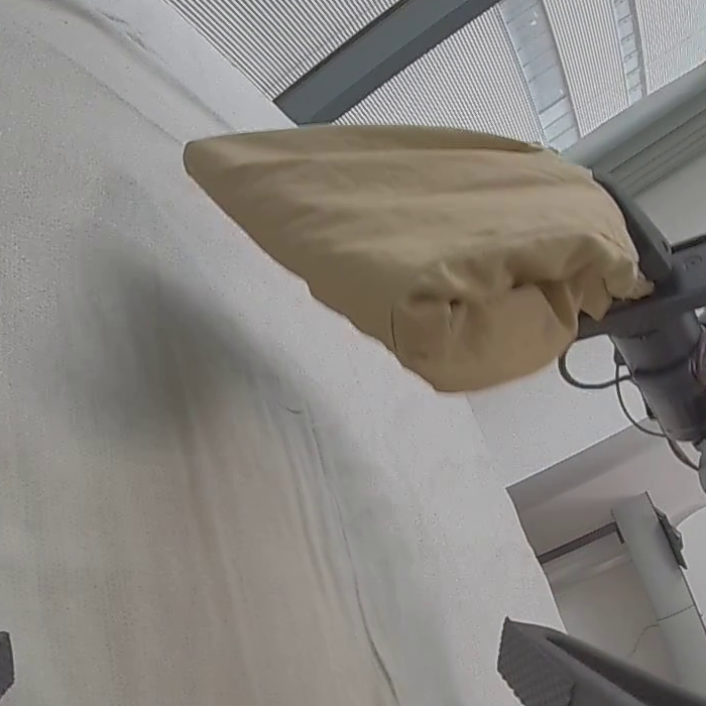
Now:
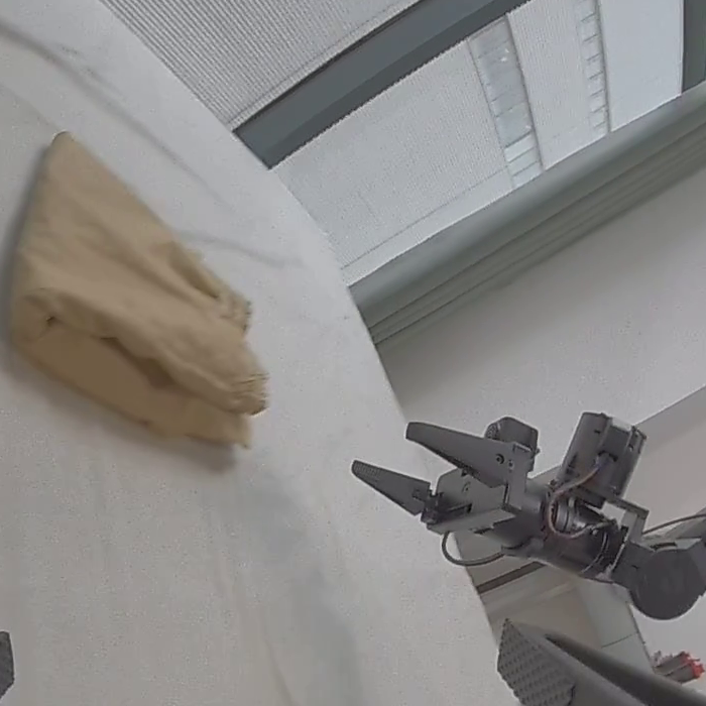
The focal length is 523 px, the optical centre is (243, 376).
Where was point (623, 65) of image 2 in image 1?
[656, 25]
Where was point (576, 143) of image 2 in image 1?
[612, 108]
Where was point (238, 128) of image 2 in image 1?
[276, 99]
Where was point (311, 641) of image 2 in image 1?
[401, 616]
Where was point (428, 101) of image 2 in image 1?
[470, 63]
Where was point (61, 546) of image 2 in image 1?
[157, 521]
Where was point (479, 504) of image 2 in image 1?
moved
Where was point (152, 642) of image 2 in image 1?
[254, 622]
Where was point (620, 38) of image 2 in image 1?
out of view
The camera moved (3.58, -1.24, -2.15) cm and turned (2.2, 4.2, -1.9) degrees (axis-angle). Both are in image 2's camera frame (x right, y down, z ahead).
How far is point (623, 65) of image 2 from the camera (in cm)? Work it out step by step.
Match in image 1: (656, 25)
Lens distortion: too large to triangulate
Estimated depth ≈ 135.5 cm
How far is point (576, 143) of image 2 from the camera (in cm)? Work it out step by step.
Match in image 1: (612, 108)
Lens distortion: too large to triangulate
Estimated depth ≈ 159.8 cm
